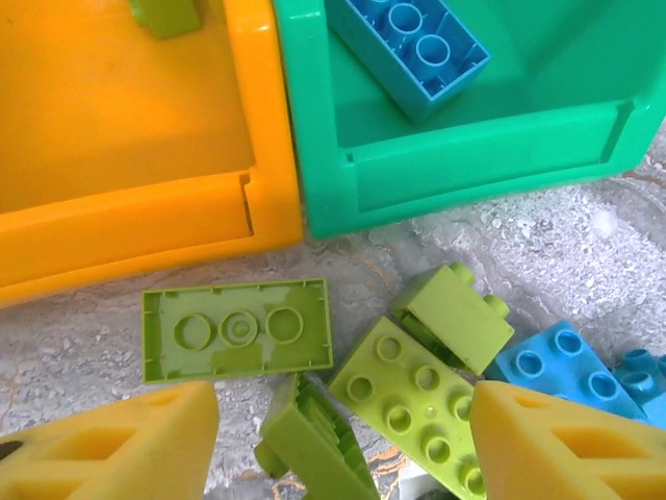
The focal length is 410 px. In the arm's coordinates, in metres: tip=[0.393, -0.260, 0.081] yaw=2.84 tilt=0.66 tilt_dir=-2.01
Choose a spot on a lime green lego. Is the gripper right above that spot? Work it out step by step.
Lime green lego: at (391, 382)
Spot straight below the gripper: (330, 383)
Error right in the image ≈ 0.021 m
Error up in the image ≈ 0.000 m
Image right, in the arm's axes = (cos(yaw), sin(yaw)) = (cos(2.84), sin(2.84)) = (-0.955, 0.297)
Image up, in the arm's axes = (-sin(yaw), cos(yaw)) = (-0.297, -0.955)
Move = error right × image right + error up × image up = 0.021 × (-0.955, 0.297) + 0.000 × (-0.297, -0.955) = (-0.020, 0.006) m
New position = tip + move = (0.393, -0.260) + (-0.020, 0.006) = (0.373, -0.254) m
Length of the move = √((-0.020)² + 0.006²) = 0.021 m
Lined up (within 0.02 m)? 0.021 ≥ 0.02, so no
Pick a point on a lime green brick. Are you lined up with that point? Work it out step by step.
Lime green brick: at (461, 325)
Spot straight below the gripper: (330, 383)
Error right in the image ≈ 0.040 m
Error up in the image ≈ 0.019 m
Image right, in the arm's axes = (cos(yaw), sin(yaw)) = (cos(2.84), sin(2.84)) = (-0.955, 0.297)
Image up, in the arm's axes = (-sin(yaw), cos(yaw)) = (-0.297, -0.955)
Move = error right × image right + error up × image up = 0.040 × (-0.955, 0.297) + 0.019 × (-0.297, -0.955) = (-0.044, -0.006) m
New position = tip + move = (0.393, -0.260) + (-0.044, -0.006) = (0.349, -0.266) m
Length of the move = √((-0.044)² + (-0.006)²) = 0.044 m
Lined up (within 0.02 m)? 0.044 ≥ 0.02, so no
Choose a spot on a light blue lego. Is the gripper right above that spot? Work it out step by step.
Light blue lego: at (412, 44)
Spot straight below the gripper: (330, 383)
Error right in the image ≈ 0.030 m
Error up in the image ≈ 0.120 m
Image right, in the arm's axes = (cos(yaw), sin(yaw)) = (cos(2.84), sin(2.84)) = (-0.955, 0.297)
Image up, in the arm's axes = (-sin(yaw), cos(yaw)) = (-0.297, -0.955)
Move = error right × image right + error up × image up = 0.030 × (-0.955, 0.297) + 0.120 × (-0.297, -0.955) = (-0.064, -0.106) m
New position = tip + move = (0.393, -0.260) + (-0.064, -0.106) = (0.329, -0.366) m
Length of the move = √((-0.064)² + (-0.106)²) = 0.124 m
Lined up (within 0.02 m)? 0.124 ≥ 0.02, so no
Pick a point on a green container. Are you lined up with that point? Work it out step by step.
Green container: at (359, 150)
Spot straight below the gripper: (330, 383)
Error right in the image ≈ 0.006 m
Error up in the image ≈ 0.068 m
Image right, in the arm's axes = (cos(yaw), sin(yaw)) = (cos(2.84), sin(2.84)) = (-0.955, 0.297)
Image up, in the arm's axes = (-sin(yaw), cos(yaw)) = (-0.297, -0.955)
Move = error right × image right + error up × image up = 0.006 × (-0.955, 0.297) + 0.068 × (-0.297, -0.955) = (-0.026, -0.063) m
New position = tip + move = (0.393, -0.260) + (-0.026, -0.063) = (0.367, -0.323) m
Length of the move = √((-0.026)² + (-0.063)²) = 0.068 m
Lined up (within 0.02 m)? 0.068 ≥ 0.02, so no
